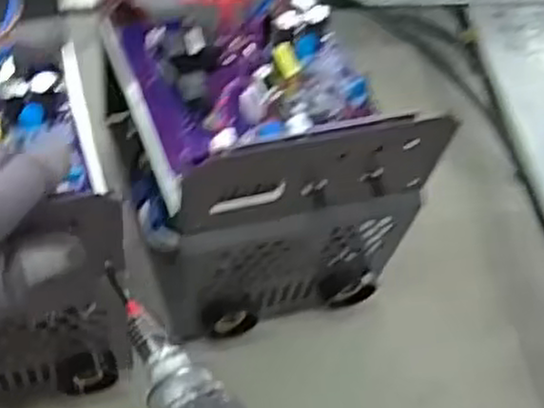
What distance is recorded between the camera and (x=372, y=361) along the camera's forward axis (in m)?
0.54

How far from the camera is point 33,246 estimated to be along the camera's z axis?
33.7 centimetres

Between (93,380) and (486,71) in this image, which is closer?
(93,380)

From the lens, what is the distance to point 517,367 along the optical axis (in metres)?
0.56

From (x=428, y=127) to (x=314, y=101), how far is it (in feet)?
0.27

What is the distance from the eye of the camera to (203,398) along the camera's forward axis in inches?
13.19

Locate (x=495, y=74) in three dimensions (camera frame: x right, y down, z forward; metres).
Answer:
(0.198, -0.118, 0.731)

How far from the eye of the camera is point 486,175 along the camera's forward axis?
0.64 metres

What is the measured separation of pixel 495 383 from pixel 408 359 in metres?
0.06

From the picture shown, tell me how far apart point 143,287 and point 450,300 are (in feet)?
0.73

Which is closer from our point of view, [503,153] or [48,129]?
[48,129]

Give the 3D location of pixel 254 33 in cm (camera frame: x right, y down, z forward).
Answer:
(-1.3, -11.0, 49.2)

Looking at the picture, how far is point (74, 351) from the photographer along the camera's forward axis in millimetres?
448

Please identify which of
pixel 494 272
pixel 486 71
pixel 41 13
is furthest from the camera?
pixel 486 71

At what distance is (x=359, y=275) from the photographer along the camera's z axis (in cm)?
52.5

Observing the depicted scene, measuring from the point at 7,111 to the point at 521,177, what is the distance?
0.43m

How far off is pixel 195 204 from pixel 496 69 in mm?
419

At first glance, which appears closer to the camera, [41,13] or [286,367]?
[41,13]

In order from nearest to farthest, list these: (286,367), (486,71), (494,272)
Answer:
1. (286,367)
2. (494,272)
3. (486,71)

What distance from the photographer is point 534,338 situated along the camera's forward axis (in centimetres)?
57.7

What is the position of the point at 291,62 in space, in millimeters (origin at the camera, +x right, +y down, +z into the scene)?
(10, -87, 469)

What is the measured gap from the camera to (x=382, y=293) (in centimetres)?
56.4

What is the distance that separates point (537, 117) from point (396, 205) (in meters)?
0.29
